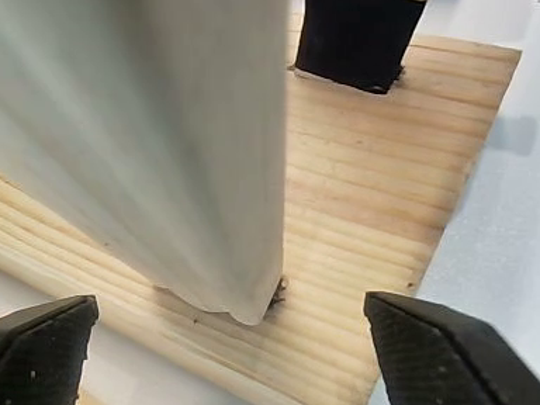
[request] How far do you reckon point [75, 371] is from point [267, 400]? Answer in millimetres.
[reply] 52 mm
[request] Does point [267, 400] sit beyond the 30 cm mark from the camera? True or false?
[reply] False
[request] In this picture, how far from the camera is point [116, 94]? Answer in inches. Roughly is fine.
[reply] 2 in
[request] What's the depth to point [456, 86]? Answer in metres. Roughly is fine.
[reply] 0.16 m
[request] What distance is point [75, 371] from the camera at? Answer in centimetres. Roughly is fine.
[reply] 8 cm
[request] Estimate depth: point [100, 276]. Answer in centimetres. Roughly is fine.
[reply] 13 cm
